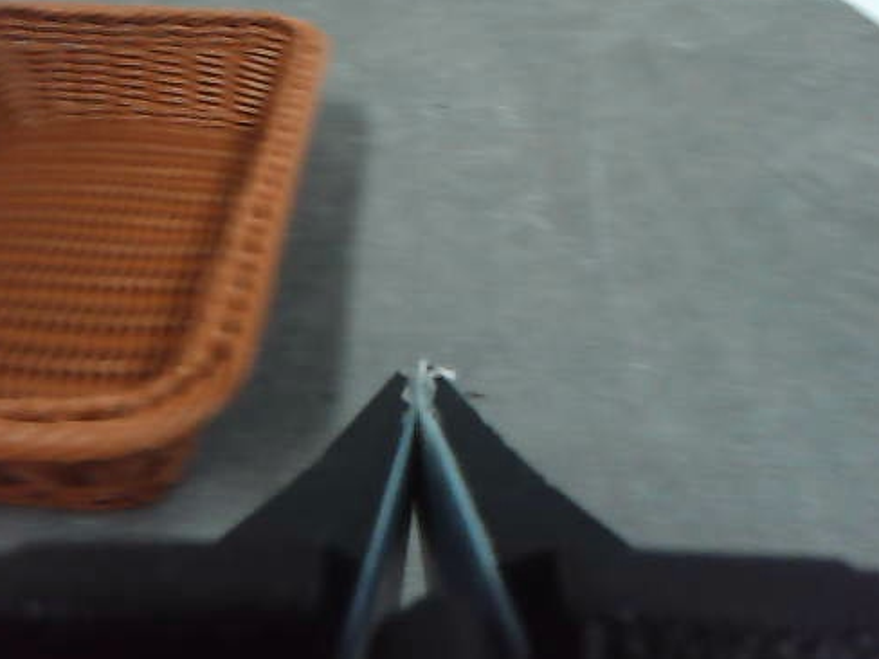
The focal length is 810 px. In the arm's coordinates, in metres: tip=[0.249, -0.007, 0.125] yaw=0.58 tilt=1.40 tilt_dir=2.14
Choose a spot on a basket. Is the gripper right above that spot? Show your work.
Basket: at (54, 236)
Going straight down, the gripper lands: below the image
Offset right in the image ≈ -0.148 m
Offset up in the image ≈ 0.188 m
Image right, in the arm's axes = (cos(yaw), sin(yaw)) = (cos(0.58), sin(0.58)) = (0.836, 0.548)
Image up, in the arm's axes = (-sin(yaw), cos(yaw)) = (-0.548, 0.836)
Move = offset right × image right + offset up × image up = -0.148 × (0.836, 0.548) + 0.188 × (-0.548, 0.836) = (-0.227, 0.076) m
New position = tip + move = (0.249, -0.007) + (-0.227, 0.076) = (0.022, 0.069) m
Distance to move = √((-0.227)² + 0.076²) = 0.239 m
Lined up (within 0.02 m)? 0.239 ≥ 0.02, so no
